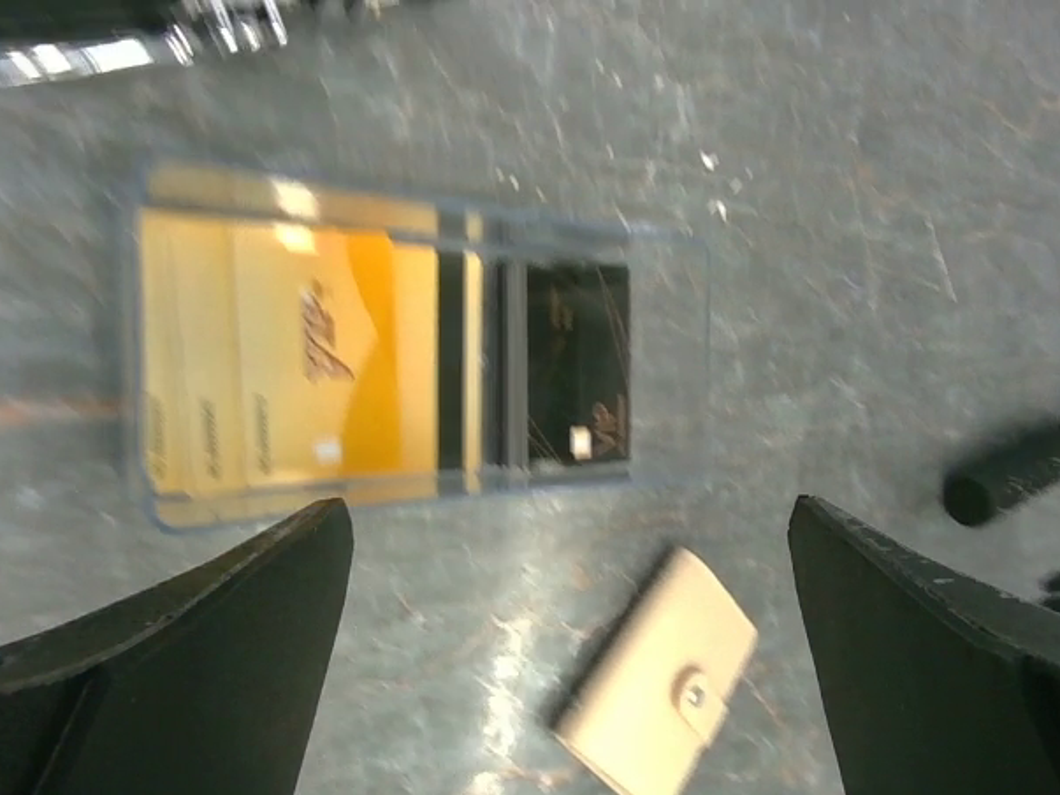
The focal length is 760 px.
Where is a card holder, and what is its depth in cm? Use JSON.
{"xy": [656, 681], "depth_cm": 35.3}
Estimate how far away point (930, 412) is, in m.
0.523
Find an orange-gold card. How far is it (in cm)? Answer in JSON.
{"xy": [297, 361], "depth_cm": 25.4}
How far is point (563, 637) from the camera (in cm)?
34.2
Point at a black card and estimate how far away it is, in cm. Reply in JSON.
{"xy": [579, 364], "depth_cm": 31.4}
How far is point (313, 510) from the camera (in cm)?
13.5
